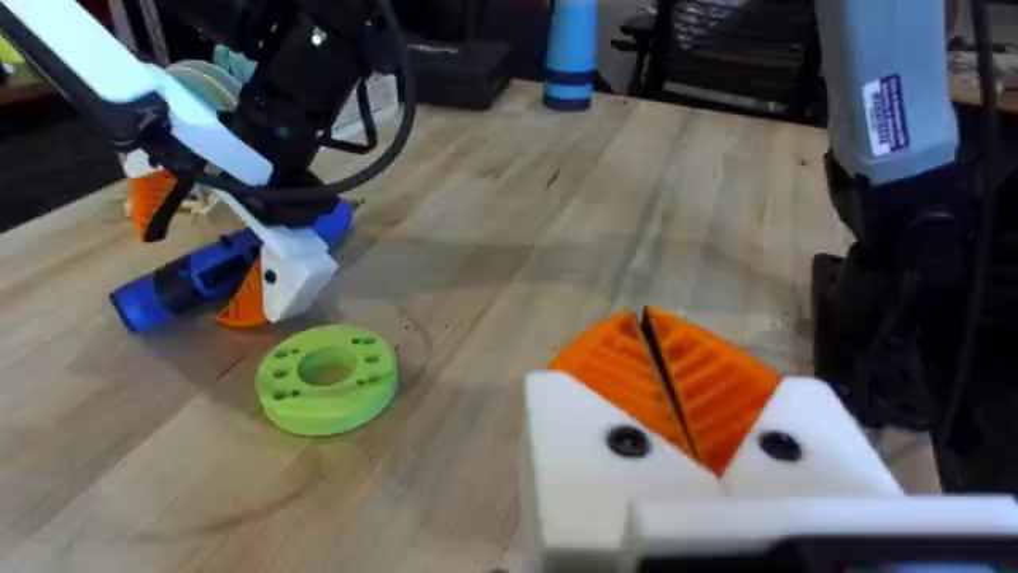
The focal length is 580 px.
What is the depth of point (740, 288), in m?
0.509
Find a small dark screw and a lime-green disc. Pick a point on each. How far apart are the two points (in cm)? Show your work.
Small dark screw: pixel (627, 438), depth ≈ 11.7 cm
Lime-green disc: pixel (326, 373), depth ≈ 40.0 cm
Offset across the image ≈ 15.0 cm
Depth offset = 40.0 − 11.7 = 28.3 cm
Straight-line distance = √(offset across the image² + depth offset²) = √(15.0² + 28.3²) = 32.0 cm
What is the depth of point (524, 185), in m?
0.661
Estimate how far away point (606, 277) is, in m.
0.515
